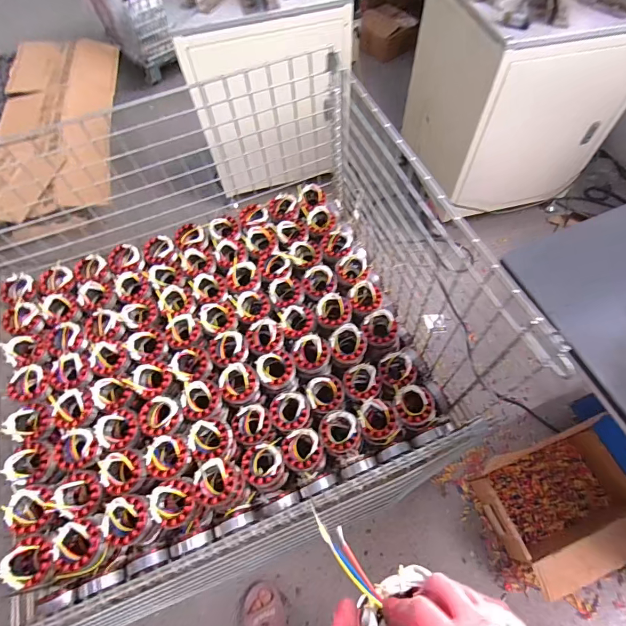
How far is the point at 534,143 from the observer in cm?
124.2

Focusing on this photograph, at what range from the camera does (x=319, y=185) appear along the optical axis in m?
1.133

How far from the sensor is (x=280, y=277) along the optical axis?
100.2 centimetres

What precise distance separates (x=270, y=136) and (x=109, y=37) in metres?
1.761

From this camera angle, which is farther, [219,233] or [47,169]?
[47,169]

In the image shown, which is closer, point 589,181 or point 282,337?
point 282,337

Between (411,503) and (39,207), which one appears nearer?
(411,503)

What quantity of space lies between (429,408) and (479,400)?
502 mm

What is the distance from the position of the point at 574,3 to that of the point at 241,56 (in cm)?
91.6

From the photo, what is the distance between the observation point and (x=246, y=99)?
2.836ft

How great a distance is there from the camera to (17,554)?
74.6 centimetres

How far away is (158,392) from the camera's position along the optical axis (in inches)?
35.32

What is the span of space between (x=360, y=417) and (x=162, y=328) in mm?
521

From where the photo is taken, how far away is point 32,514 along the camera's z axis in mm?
815

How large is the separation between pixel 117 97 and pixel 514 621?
2.372 metres

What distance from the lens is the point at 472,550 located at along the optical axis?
1075 millimetres

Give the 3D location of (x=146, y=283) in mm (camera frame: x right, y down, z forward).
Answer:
(-422, -77, 1014)

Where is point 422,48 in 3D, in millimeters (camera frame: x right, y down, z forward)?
(380, -919, 1329)

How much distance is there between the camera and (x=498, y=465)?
45.16 inches

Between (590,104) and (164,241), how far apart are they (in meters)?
1.333

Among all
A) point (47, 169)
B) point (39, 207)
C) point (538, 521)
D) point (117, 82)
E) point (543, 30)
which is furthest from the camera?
point (117, 82)

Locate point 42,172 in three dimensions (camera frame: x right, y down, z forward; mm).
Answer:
(-1057, -553, 1561)

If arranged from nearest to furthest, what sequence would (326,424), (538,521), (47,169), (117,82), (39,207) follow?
(326,424) → (538,521) → (39,207) → (47,169) → (117,82)
